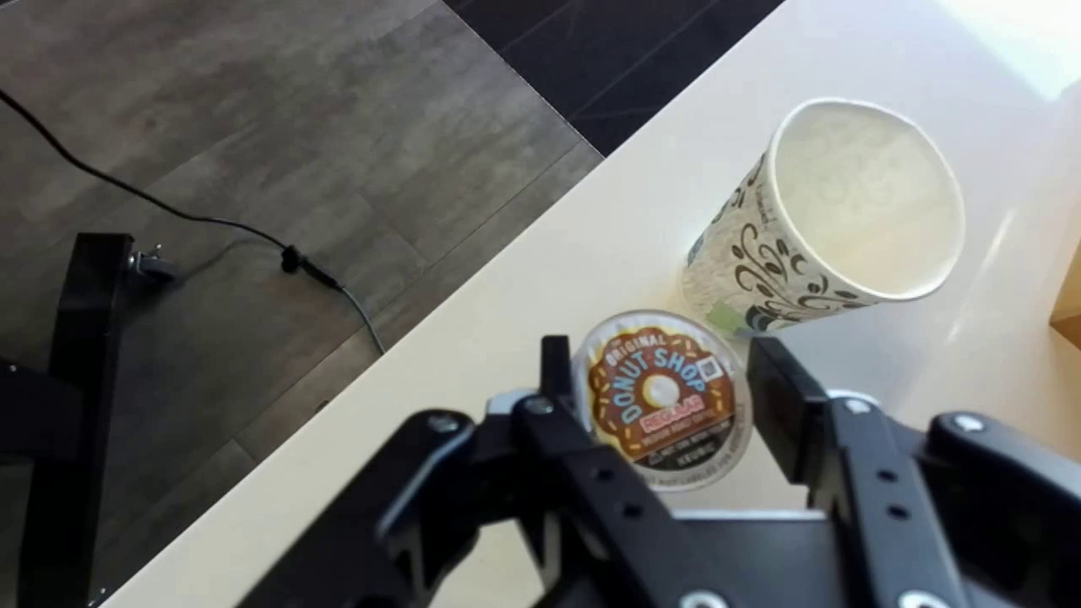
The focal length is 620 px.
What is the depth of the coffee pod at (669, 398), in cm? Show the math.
Physical span ~ 5.0 cm
Edge pixels: (594, 329), (737, 460)
Apparent span = sqrt((737 - 594)**2 + (460 - 329)**2) = 194 px
Distance = focal length * physical span / apparent span = 620 * 5.0 / 194 = 16.0 cm
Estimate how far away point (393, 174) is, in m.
1.254
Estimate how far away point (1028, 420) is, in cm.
35.6
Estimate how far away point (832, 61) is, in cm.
41.0
